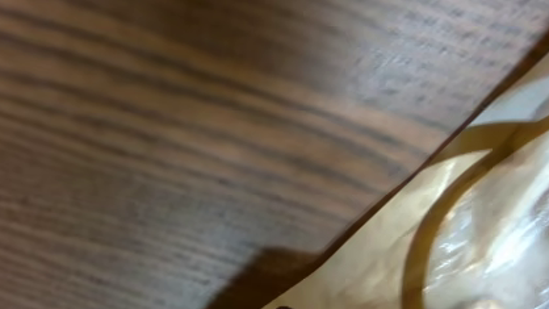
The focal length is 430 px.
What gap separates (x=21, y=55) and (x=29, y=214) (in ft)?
0.15

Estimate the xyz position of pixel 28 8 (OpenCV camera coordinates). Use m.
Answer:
(-0.062, -0.037, 0.115)

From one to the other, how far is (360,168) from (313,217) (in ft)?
0.07

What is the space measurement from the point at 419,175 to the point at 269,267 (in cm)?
5.4

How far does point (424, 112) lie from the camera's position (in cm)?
11.5

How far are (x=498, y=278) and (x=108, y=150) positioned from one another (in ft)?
0.38

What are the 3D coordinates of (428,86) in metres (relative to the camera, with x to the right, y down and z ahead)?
(0.042, -0.018, 0.113)

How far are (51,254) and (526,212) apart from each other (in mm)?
141

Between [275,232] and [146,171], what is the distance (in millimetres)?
42

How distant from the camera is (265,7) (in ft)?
0.36

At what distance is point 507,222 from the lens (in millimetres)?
111

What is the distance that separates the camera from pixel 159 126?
0.12 m

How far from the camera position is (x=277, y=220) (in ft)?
0.42

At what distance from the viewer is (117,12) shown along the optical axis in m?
0.11

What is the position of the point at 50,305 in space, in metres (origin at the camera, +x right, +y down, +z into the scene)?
(-0.074, 0.050, 0.143)

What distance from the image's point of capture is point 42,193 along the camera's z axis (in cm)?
13.0

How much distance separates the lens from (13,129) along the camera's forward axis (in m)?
0.12

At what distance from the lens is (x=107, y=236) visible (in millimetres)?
133
